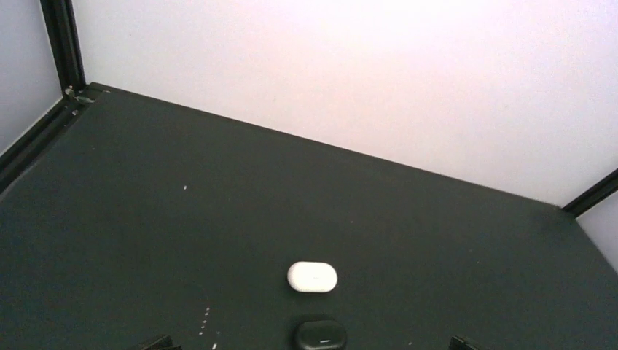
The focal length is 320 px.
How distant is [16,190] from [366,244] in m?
0.473

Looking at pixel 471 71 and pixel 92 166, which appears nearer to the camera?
pixel 92 166

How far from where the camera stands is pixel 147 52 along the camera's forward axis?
1.794 ft

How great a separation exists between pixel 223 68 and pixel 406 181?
0.422 meters

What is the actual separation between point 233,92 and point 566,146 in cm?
73.4

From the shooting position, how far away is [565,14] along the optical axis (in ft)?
1.675

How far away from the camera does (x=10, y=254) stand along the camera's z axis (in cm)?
33.4

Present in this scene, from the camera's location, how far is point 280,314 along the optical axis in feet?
1.256

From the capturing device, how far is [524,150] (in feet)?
2.334

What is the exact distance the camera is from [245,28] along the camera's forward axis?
20.48 inches

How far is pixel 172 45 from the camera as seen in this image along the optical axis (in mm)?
538

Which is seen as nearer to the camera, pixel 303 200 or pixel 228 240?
pixel 228 240

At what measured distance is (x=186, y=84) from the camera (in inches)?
23.22

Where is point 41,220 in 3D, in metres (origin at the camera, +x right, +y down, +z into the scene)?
(-0.318, 0.050, 0.368)

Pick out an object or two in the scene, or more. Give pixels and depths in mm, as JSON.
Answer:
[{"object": "black case", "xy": [320, 336], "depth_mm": 376}, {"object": "white case", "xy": [312, 277], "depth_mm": 410}]

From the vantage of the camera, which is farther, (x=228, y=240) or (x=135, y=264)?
(x=228, y=240)

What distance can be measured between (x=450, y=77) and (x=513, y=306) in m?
0.411

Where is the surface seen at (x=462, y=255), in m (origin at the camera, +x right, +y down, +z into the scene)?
(0.269, 0.139, 0.562)
